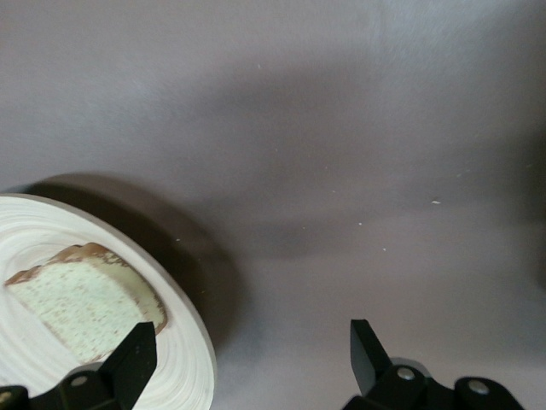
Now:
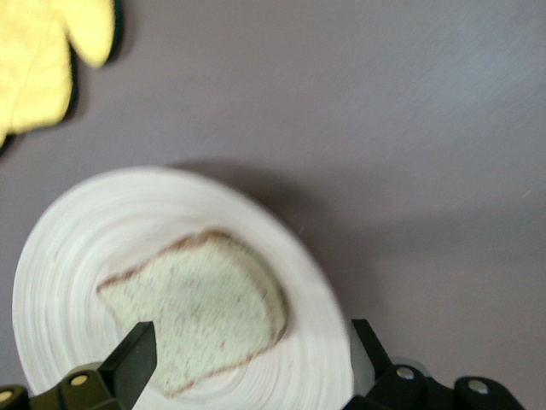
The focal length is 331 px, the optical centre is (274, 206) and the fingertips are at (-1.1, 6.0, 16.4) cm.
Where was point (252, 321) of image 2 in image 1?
[134, 319]
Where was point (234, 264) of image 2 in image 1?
[108, 278]
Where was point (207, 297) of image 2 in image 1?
[96, 299]
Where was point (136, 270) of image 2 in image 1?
[34, 274]
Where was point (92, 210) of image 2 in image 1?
out of view
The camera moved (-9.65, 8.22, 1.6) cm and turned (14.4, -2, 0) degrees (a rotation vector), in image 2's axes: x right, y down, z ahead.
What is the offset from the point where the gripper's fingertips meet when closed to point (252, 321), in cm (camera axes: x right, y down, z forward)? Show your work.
Same point in image 1: (134, 319)
Lens distortion: small
Without the rotation = (134, 319) rotated by (-14.4, 2, 0) degrees = (130, 420)
Parallax in x = 130 - 252 = -122 px
Pixels from centre = 130 - 274 = -144 px
Depth = (focal length · move right - pixels from centre · move ahead) / parallax = (331 · (-9.65) - (-144) · 1.6) / (-122) = (-3194.15 - (-230.4)) / (-122) = -2963.75 / (-122) = 24.3 cm
Right of the camera = (x - centre x) · depth / focal length = (252 - 274) · 24.3 / 331 = -1.6 cm
Down from the camera = (y - centre y) · depth / focal length = (321 - 206) · 24.3 / 331 = 8.4 cm
Offset = (right, down, depth) - fingertips = (-1.6, 8.4, 24.3) - (-1.1, 6.0, 16.4) = (-0.5, 2.4, 7.9) cm
Between the fingers? no
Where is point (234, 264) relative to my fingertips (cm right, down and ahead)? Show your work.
Same point in image 1: (108, 278)
Lens distortion: small
Without the rotation = (108, 278) rotated by (-14.4, 2, 0) degrees = (108, 370)
Parallax in x = 108 - 234 = -126 px
Pixels from centre = 108 - 274 = -166 px
Depth = (focal length · move right - pixels from centre · move ahead) / parallax = (331 · (-9.65) - (-166) · 1.6) / (-126) = (-3194.15 - (-265.6)) / (-126) = -2928.55 / (-126) = 23.2 cm
Right of the camera = (x - centre x) · depth / focal length = (234 - 274) · 23.2 / 331 = -2.8 cm
Down from the camera = (y - centre y) · depth / focal length = (264 - 206) · 23.2 / 331 = 4.1 cm
Offset = (right, down, depth) - fingertips = (-2.8, 4.1, 23.2) - (-1.1, 6.0, 16.4) = (-1.7, -1.9, 6.8) cm
Between the fingers? no
